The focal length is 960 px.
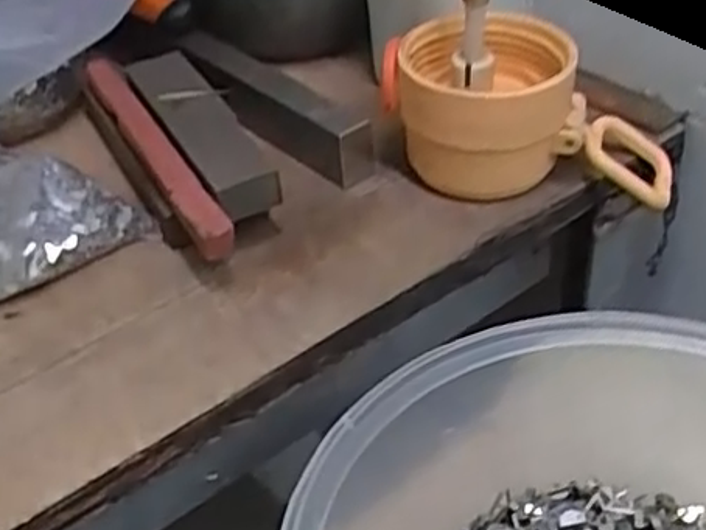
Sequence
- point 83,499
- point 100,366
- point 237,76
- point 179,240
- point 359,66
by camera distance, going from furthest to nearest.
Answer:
point 359,66, point 237,76, point 179,240, point 100,366, point 83,499

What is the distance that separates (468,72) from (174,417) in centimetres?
15.9

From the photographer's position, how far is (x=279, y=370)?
0.998ft

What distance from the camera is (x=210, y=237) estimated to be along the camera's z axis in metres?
0.317

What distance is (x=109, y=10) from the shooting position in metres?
0.274

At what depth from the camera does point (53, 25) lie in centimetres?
27.3

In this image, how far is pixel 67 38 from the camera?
0.289 metres

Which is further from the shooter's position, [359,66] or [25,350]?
[359,66]

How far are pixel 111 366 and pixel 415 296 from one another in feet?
0.343

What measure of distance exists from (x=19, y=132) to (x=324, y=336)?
186 millimetres

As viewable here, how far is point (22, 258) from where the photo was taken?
1.094 ft

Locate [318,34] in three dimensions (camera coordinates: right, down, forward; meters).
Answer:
(-0.016, -0.103, 0.433)

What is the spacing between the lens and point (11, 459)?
281 millimetres

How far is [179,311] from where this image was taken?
0.327m

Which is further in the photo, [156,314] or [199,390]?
[156,314]

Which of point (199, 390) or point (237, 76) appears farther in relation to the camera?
point (237, 76)

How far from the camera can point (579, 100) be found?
35.7cm

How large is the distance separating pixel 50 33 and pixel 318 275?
117 mm

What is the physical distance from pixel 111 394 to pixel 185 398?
0.025m

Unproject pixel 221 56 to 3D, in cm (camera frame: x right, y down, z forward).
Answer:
(-5.5, -8.7, 40.3)

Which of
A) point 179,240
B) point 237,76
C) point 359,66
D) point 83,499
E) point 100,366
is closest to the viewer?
point 83,499

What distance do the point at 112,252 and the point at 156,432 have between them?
0.092m

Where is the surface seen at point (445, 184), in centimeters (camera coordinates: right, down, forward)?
(3.5, -3.0, 36.0)
